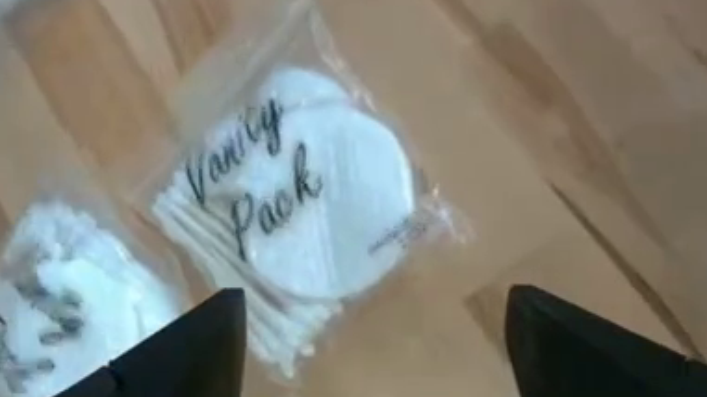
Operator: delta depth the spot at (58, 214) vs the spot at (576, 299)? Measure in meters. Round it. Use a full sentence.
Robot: Measured from the camera, the spot at (58, 214) sits behind the spot at (576, 299) by 0.04m.
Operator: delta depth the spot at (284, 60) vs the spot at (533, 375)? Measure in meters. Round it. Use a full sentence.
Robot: Measured from the camera, the spot at (284, 60) sits behind the spot at (533, 375) by 0.12m.
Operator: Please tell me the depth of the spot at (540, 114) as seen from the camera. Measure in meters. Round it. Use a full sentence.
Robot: The image puts the spot at (540, 114) at a depth of 0.19m.
